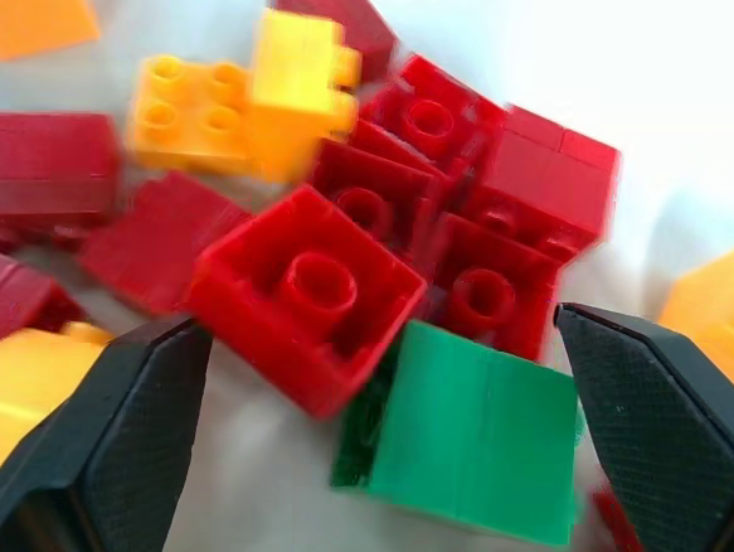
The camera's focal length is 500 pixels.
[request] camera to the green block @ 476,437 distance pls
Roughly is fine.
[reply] 9 cm
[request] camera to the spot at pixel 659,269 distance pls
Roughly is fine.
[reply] 14 cm
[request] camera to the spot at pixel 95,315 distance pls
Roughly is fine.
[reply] 11 cm
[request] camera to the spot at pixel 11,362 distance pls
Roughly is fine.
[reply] 8 cm
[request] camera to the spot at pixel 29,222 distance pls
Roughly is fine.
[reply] 10 cm
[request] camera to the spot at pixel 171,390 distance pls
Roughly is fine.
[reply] 8 cm
